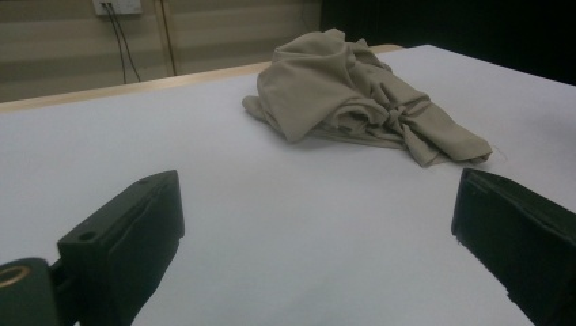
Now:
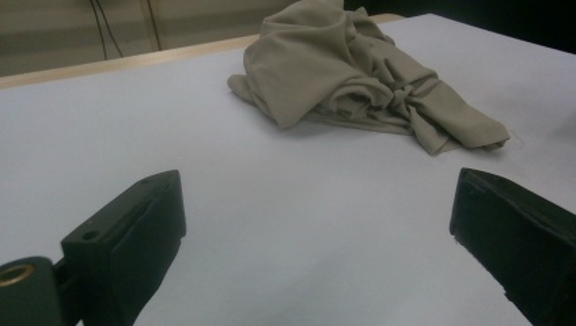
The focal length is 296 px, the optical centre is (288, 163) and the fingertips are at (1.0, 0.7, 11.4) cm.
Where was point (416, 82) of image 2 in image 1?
[409, 103]
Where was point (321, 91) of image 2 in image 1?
[324, 110]
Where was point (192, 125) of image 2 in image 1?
[209, 139]
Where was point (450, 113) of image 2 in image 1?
[440, 130]
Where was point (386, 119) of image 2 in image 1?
[382, 135]
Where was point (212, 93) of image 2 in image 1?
[227, 112]
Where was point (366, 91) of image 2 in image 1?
[364, 110]
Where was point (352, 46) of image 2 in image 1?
[352, 72]
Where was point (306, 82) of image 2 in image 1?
[311, 102]
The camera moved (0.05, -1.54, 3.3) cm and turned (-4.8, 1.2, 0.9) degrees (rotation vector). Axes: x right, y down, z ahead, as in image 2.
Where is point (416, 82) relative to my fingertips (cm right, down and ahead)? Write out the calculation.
In image 1: (409, 103)
Lens distortion: small
Without the rotation = (409, 103) rotated by (4.8, -1.2, -0.9) degrees = (403, 75)
Parallax in x = 403 - 416 = -13 px
Pixels from centre = 403 - 288 = 115 px
Depth = (focal length · move right - pixels from centre · move ahead) / parallax = (296 · 0.05 - 115 · 3.3) / (-13) = (14.8 - 379.5) / (-13) = -364.7 / (-13) = 28.1 cm
Right of the camera ≈ 12.3 cm
Down from the camera ≈ -7.8 cm
From the fingertips = (right, down, depth) - fingertips = (12.3, -7.8, 28.1) - (1.0, 0.7, 11.4) = (11.3, -8.5, 16.7) cm
Is that point where the fingertips would close? no
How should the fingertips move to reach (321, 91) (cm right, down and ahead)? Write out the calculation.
In image 1: (324, 110)
Lens distortion: small
Without the rotation = (324, 110) rotated by (4.8, -1.2, -0.9) degrees = (317, 84)
Parallax in y = 84 - 91 = -7 px, too small to triangulate
Estimated depth ≈ 25.2 cm
Right of the camera = (x - centre x) · depth / focal length = (321 - 288) · 25.2 / 296 = 2.8 cm
Down from the camera = (y - centre y) · depth / focal length = (91 - 163) · 25.2 / 296 = -6.1 cm
From the fingertips = (right, down, depth) - fingertips = (2.8, -6.1, 25.2) - (1.0, 0.7, 11.4) = (1.8, -6.8, 13.8) cm
Is that point where the fingertips would close? no
